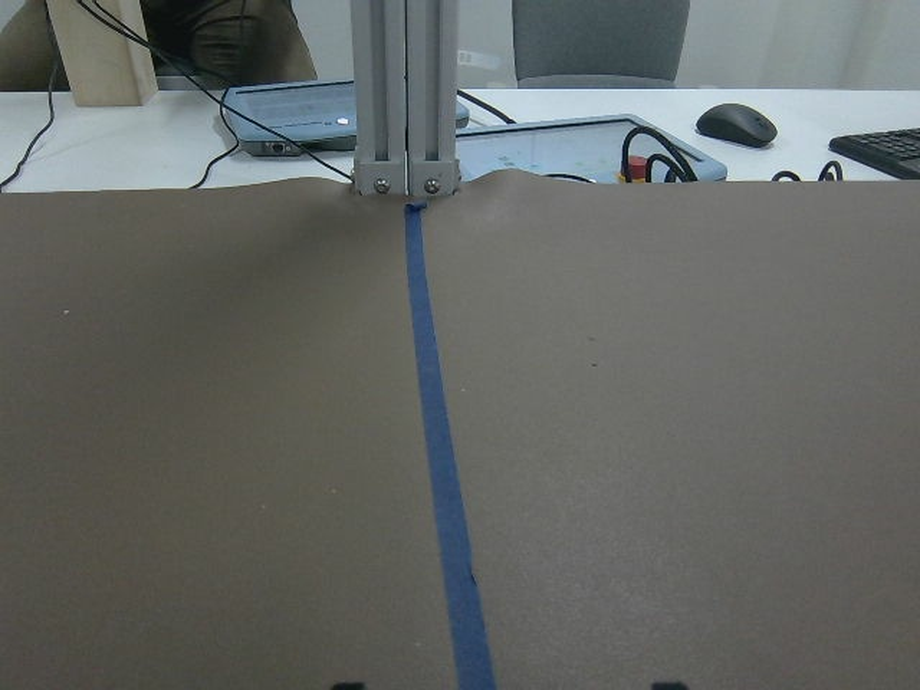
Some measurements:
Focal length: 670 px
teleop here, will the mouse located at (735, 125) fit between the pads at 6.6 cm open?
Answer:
Yes
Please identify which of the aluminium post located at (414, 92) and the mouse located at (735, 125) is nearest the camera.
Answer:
aluminium post
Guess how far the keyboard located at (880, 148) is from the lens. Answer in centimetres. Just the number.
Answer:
78.8
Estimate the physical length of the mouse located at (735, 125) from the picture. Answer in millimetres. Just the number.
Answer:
92
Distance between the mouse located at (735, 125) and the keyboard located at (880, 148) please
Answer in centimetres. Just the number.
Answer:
16.7
